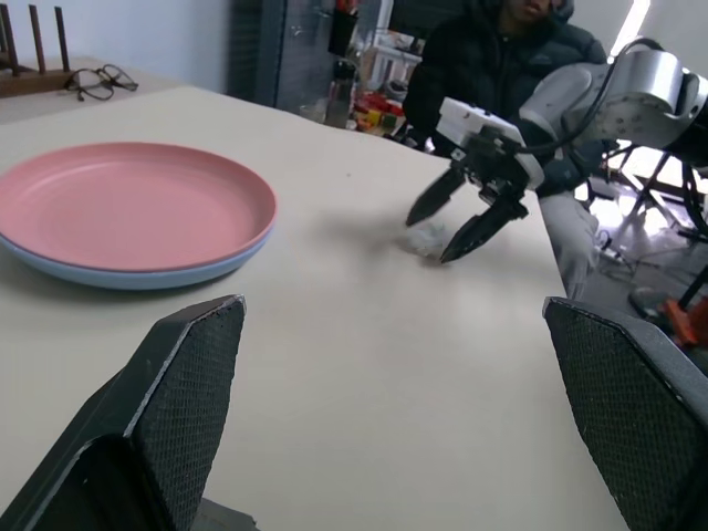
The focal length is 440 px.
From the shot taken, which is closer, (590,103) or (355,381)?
(355,381)

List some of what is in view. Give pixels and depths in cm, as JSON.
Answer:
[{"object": "dark jacket", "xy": [498, 66], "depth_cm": 105.1}, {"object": "light blue plate", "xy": [112, 274], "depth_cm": 25.1}]

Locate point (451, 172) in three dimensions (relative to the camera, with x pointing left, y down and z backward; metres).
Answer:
(-0.090, -0.088, -0.400)

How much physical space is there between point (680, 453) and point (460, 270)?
342 millimetres

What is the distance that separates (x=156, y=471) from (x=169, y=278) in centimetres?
22.6

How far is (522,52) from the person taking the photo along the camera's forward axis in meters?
1.028

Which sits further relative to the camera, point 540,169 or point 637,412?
point 540,169

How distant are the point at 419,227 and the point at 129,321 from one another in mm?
286

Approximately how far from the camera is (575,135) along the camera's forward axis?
352 millimetres

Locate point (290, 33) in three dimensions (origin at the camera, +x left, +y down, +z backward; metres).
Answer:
(0.148, -0.550, -1.014)

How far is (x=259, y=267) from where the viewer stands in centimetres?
33.7

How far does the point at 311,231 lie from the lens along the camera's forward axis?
39.9 centimetres

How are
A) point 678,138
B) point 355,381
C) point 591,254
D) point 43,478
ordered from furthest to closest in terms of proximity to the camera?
1. point 591,254
2. point 678,138
3. point 355,381
4. point 43,478

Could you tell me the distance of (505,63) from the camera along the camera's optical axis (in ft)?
3.430

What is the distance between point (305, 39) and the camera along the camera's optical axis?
108.3cm

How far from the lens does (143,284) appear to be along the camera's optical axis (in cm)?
26.4

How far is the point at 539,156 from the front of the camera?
0.356 meters

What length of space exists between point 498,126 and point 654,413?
0.321 metres
